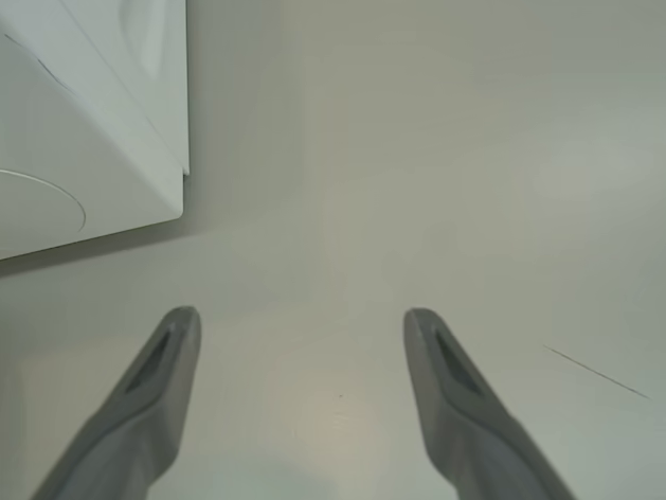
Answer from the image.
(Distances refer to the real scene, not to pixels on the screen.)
Distance, the spot at (514, 134) to the spot at (470, 77)? Answer: They're about 6.9 cm apart.
Estimate depth: the spot at (181, 172). Answer: Close to 41.7 cm.
Work out how far the spot at (106, 137) is from the camera's viewpoint. Answer: I'd say 31.0 cm.
